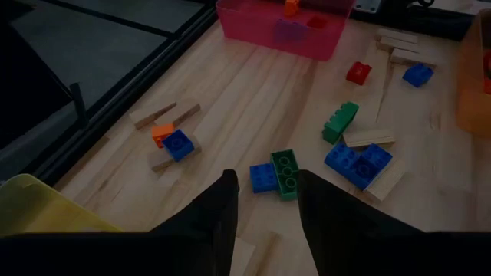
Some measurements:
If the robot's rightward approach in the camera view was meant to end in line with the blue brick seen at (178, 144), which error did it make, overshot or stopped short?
overshot
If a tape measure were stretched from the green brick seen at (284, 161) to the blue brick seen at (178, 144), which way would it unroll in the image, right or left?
left
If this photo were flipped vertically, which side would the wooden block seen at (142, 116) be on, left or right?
left
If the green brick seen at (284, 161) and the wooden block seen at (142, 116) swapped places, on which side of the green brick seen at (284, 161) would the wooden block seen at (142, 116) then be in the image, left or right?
right
